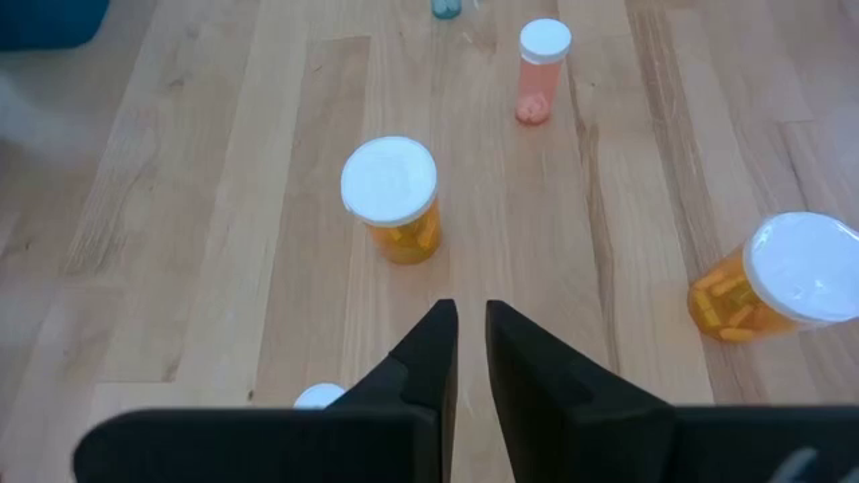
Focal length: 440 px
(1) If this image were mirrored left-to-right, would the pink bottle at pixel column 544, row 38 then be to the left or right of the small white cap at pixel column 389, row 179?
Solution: left
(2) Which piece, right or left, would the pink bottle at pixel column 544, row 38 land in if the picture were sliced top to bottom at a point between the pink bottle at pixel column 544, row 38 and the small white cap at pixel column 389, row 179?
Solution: right
